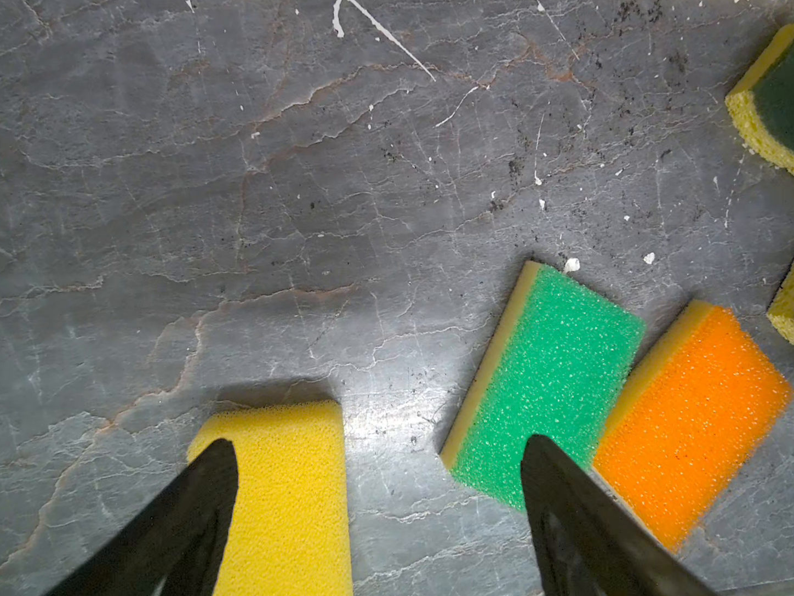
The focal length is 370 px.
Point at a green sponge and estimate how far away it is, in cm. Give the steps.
Pixel: (559, 356)
Endpoints: (480, 363), (605, 419)
Size in the image = √((605 − 480)² + (419 − 363)²) = 137 px
Real size ≈ 7.1 cm
Distance = focal length × real size ÷ size in the image = 370 × 7.1 ÷ 137 = 19.2 cm
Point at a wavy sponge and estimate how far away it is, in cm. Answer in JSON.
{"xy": [289, 532], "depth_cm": 16.8}
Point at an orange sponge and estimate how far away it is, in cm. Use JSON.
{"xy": [705, 397], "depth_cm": 20.6}
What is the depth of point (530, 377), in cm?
19.2
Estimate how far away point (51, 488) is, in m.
0.179
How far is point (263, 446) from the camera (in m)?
0.167
